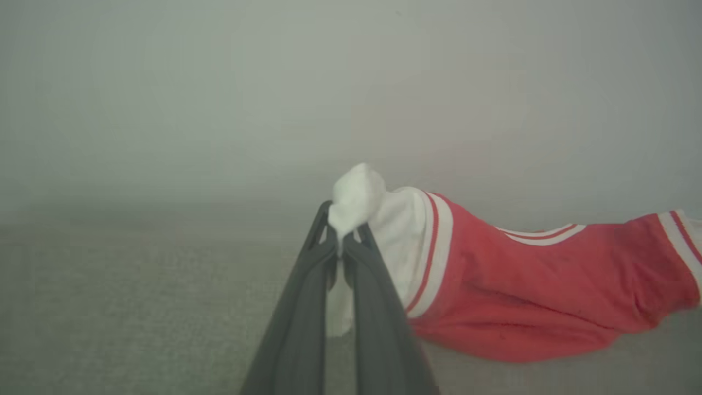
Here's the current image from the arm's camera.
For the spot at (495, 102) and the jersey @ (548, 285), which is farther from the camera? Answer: The spot at (495, 102).
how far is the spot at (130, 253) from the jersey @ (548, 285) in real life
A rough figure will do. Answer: 0.30 m.
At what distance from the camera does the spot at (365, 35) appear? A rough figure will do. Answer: 0.24 m.
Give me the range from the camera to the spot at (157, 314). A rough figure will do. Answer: 0.16 m.
